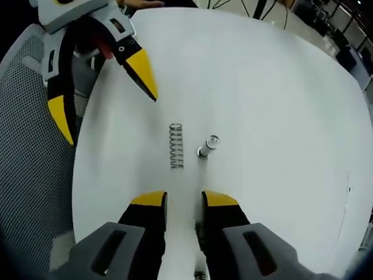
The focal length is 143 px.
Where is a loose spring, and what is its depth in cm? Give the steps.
Position in the image: (176, 145)
Edges: (175, 123), (177, 168)
Apparent size = sqrt((177 - 175)^2 + (168 - 123)^2) = 45 px
True size: about 5.5 cm
Depth = focal length * true size / apparent size = 143 * 5.5 / 45 = 17.5 cm
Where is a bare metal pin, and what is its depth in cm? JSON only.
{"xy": [207, 146], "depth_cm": 11.5}
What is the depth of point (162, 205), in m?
0.090
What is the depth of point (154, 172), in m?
0.162
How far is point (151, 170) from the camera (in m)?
0.163
